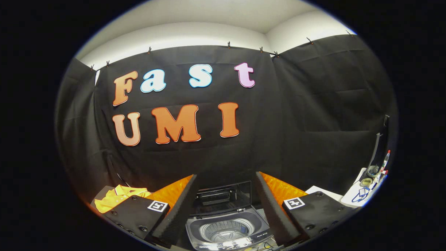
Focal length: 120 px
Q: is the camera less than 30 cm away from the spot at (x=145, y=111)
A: No
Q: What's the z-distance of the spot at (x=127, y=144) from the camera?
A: 80.0 cm
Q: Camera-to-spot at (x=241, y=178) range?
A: 99.0 cm
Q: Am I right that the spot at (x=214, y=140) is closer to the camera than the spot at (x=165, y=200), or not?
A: No
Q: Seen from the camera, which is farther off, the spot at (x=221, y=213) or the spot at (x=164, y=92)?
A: The spot at (x=164, y=92)
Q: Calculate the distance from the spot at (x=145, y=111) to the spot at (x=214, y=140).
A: 62.6 cm
